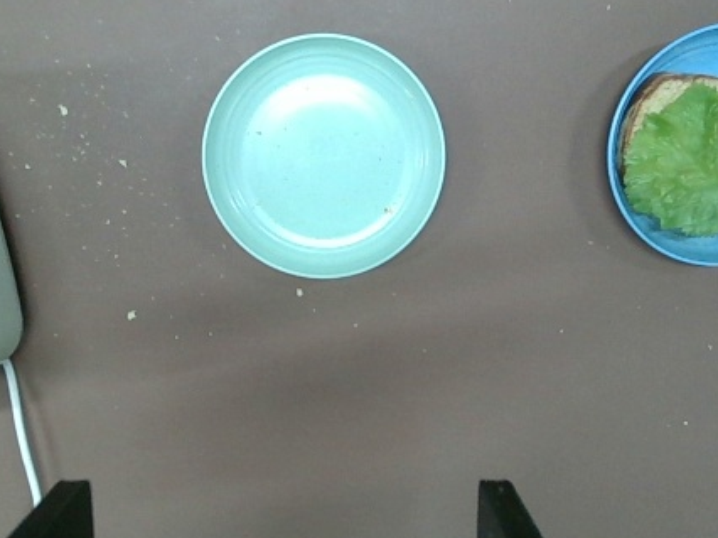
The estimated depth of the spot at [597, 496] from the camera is 62.8 cm.
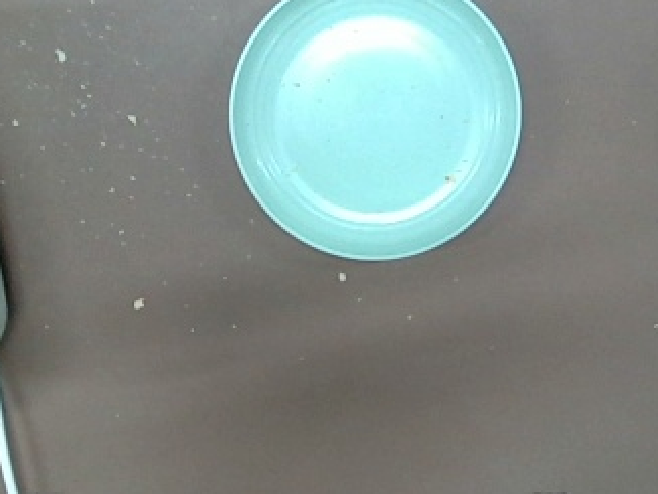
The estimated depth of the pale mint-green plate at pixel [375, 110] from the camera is 54.3 cm.
